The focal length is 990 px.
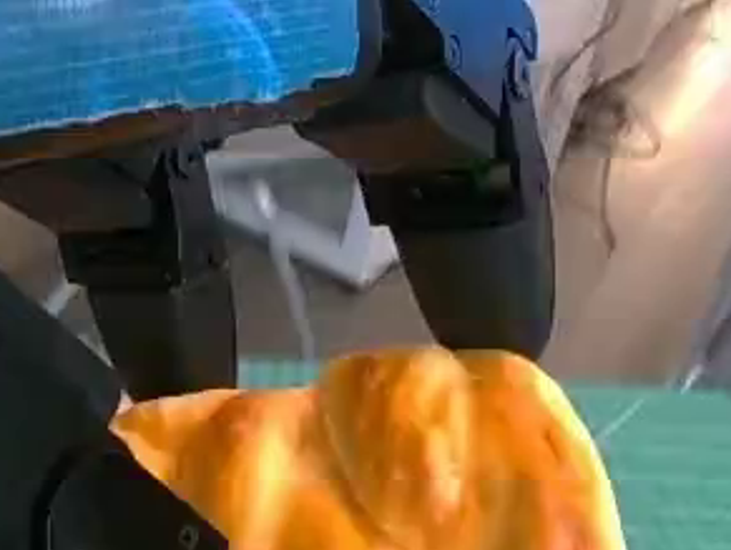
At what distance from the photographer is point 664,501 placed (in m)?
0.420

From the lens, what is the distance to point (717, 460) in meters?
0.451

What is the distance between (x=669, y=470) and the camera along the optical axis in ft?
1.439

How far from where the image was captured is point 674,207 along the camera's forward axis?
2.191 metres

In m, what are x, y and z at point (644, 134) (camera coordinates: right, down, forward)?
(0.709, -0.359, 2.493)

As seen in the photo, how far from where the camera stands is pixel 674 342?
5.790 feet

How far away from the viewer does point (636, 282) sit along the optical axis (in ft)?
6.264

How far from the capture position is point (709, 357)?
42.28 inches

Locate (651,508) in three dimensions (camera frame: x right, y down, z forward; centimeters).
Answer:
(12.0, 9.8, 41.6)

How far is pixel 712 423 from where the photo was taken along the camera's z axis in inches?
18.68

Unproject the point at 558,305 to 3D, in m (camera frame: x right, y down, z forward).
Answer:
(0.350, 0.054, 1.791)

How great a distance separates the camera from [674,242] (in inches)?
81.10
